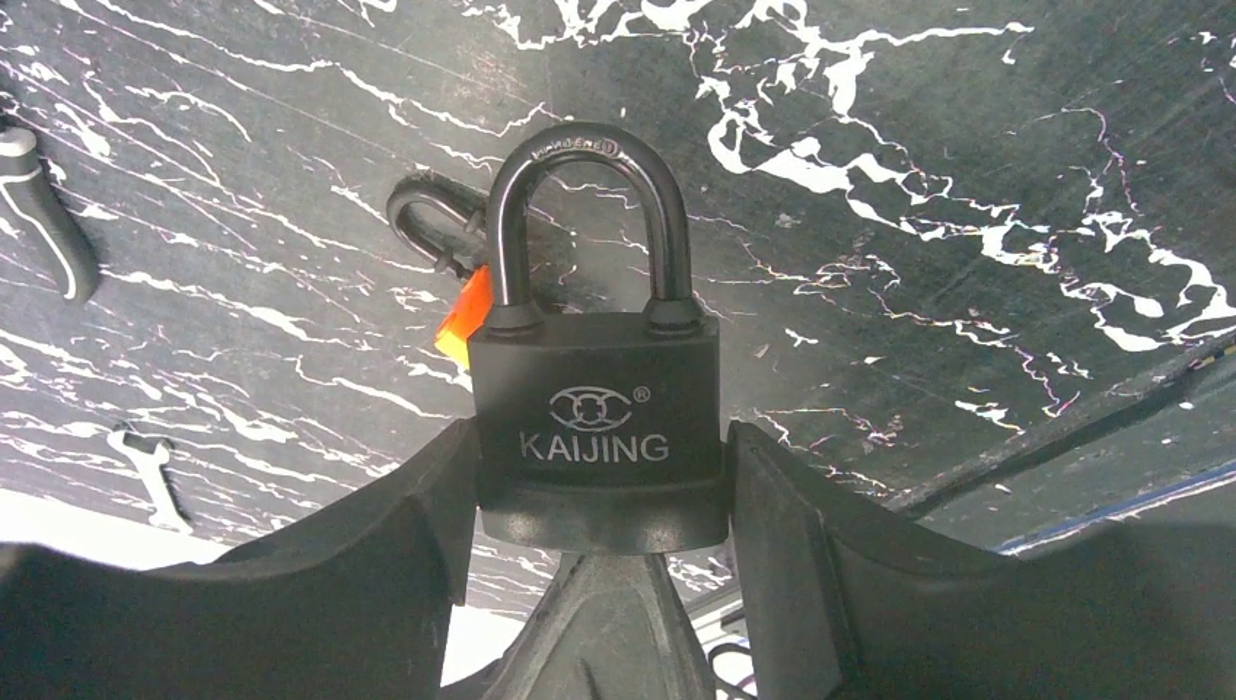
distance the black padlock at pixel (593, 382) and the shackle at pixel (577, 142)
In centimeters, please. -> ~4.6 centimeters
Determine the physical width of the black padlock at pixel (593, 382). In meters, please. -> Around 0.051 meters across.
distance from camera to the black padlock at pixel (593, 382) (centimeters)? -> It's roughly 12.7 centimeters from the lens.
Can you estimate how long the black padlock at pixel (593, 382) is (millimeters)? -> Around 86 millimeters long.
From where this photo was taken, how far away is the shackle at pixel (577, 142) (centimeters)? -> About 11.2 centimeters.
